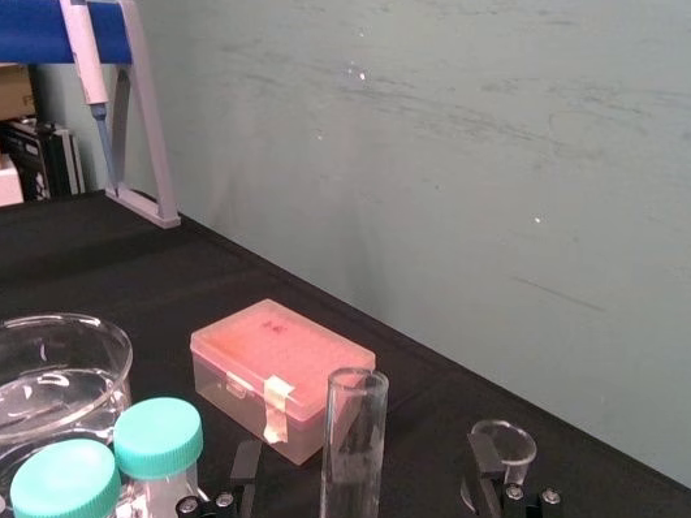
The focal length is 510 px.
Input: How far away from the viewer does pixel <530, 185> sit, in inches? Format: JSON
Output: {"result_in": 26.2}
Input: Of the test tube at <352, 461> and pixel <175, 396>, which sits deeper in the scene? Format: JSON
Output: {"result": "pixel <175, 396>"}
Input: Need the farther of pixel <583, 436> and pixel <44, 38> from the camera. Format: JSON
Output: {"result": "pixel <44, 38>"}
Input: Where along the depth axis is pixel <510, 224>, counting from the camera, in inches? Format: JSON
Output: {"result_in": 27.5}
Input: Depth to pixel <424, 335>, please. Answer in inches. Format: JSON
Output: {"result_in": 33.9}
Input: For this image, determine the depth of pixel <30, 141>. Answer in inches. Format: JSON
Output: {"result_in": 59.1}
